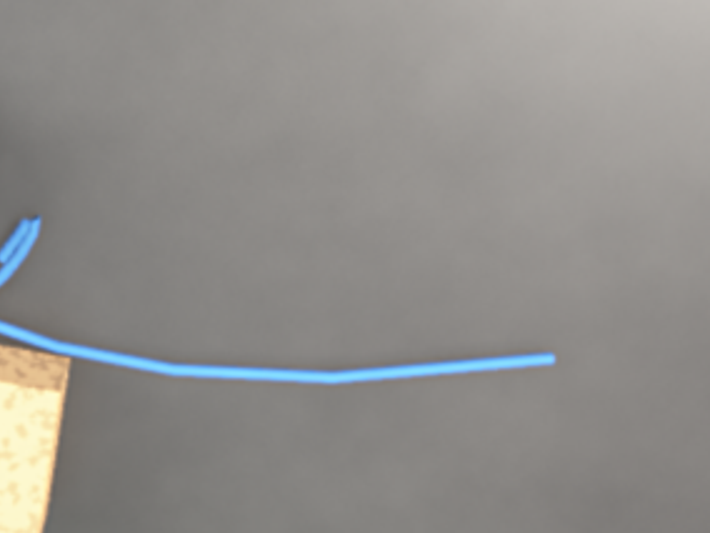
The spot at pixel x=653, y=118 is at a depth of 31.8 cm.
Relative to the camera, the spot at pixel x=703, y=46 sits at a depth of 31.1 cm.
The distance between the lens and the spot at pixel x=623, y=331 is 34.2 cm.
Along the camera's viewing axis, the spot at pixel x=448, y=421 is 35.1 cm out.
